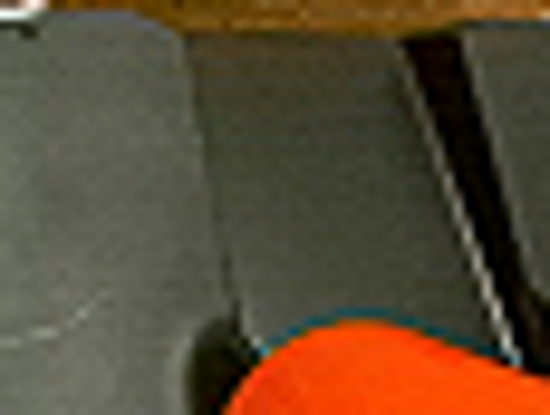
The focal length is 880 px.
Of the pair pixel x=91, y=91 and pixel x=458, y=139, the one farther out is pixel x=458, y=139.
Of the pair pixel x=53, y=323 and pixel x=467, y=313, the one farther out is pixel x=467, y=313.
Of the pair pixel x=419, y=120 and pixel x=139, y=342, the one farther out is pixel x=419, y=120.
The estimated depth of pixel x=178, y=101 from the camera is 20 inches.
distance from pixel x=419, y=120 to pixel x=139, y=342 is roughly 11 inches
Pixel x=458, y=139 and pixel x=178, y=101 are 8 inches apart.
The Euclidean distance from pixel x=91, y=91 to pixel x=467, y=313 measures 11 inches.
